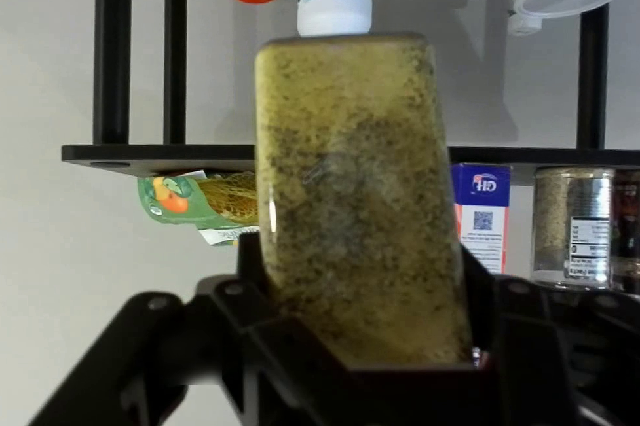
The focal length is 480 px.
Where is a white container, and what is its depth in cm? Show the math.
Location: (335, 1)
Opposite edges: (298, 8), (371, 8)
Span in pixels = 371 − 298 = 73 px
Real span ≈ 7.3 cm
Distance = focal length × real span ÷ span in pixels = 480 × 7.3 ÷ 73 = 48.0 cm
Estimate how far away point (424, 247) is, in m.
0.135
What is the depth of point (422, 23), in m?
0.750
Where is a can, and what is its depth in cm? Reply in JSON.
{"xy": [571, 197], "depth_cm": 37.4}
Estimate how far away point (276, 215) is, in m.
0.137
